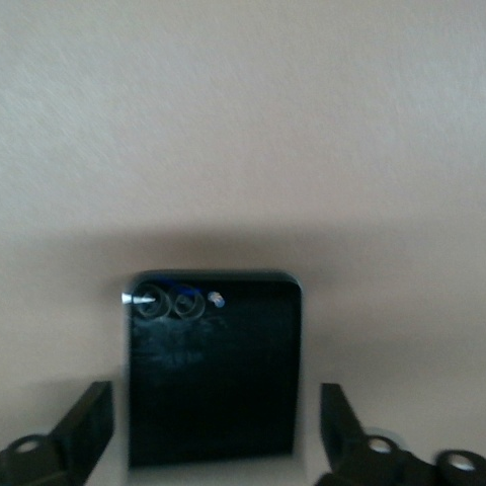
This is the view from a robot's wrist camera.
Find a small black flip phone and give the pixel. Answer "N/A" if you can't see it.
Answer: (214,370)
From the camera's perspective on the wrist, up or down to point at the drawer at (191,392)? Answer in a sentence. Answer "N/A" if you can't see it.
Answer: N/A
